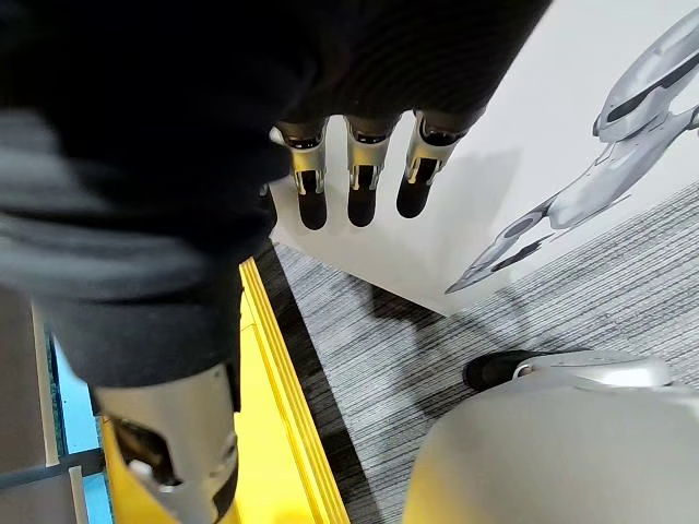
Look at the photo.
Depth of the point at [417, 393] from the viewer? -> 0.565 m.
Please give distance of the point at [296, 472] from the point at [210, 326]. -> 0.440 m.
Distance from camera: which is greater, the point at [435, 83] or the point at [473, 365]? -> The point at [473, 365].
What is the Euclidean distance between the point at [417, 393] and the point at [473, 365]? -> 0.107 m.
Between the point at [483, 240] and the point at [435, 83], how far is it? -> 0.260 m.
